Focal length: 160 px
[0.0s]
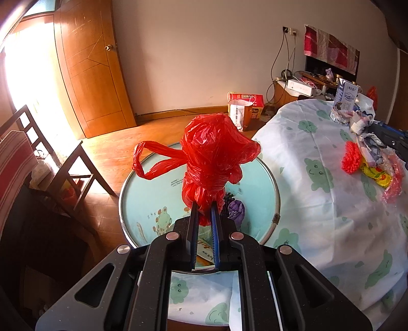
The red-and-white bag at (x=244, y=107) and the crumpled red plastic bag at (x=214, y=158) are 128.9 centimetres apart.
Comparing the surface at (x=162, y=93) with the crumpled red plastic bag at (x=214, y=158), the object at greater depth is the surface at (x=162, y=93).
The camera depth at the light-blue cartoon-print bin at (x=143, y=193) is 25.2 centimetres.
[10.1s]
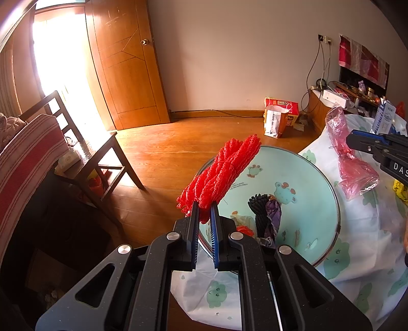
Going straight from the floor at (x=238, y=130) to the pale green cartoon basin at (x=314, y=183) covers 129.8 centimetres.
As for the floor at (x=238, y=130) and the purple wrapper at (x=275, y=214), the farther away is the floor.
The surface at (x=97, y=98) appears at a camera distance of 152.9 centimetres.
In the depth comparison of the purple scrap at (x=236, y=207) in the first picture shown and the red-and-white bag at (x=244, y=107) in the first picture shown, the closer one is the purple scrap.
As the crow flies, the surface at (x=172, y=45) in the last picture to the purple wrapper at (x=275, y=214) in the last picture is 167.0 centimetres.
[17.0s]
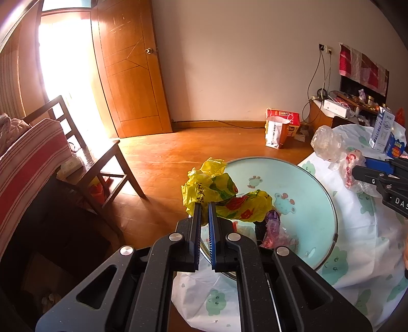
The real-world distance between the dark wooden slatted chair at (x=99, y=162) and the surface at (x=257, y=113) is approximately 155.5 centimetres.
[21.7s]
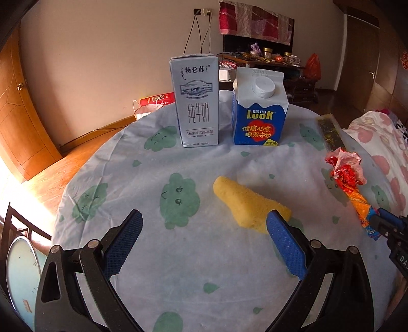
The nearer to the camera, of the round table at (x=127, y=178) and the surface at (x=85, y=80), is the round table at (x=127, y=178).
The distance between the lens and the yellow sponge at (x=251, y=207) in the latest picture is 13.3 centimetres.
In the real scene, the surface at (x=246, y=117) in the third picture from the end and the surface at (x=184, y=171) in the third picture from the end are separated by 97.4 centimetres, point to point.
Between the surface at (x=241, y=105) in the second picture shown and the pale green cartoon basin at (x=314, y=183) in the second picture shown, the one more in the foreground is the pale green cartoon basin at (x=314, y=183) in the second picture shown.
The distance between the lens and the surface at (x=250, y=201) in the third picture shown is 15.7 centimetres.
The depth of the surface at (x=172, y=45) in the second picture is 120.6 centimetres.
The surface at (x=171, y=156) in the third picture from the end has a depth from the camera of 128.2 centimetres.
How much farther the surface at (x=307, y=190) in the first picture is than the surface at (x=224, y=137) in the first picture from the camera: 7.8 centimetres.
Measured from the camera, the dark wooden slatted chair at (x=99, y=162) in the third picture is 66.9 centimetres away.
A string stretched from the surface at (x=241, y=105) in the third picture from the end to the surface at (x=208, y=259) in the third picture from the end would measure 160.6 centimetres.
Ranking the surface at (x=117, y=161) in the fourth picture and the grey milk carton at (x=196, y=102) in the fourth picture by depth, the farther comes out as the surface at (x=117, y=161) in the fourth picture.
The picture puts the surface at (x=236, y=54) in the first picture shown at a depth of 125.5 centimetres.
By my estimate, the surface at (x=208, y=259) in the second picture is 33.0 centimetres from the camera.
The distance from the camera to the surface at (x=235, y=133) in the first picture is 10.8 centimetres.
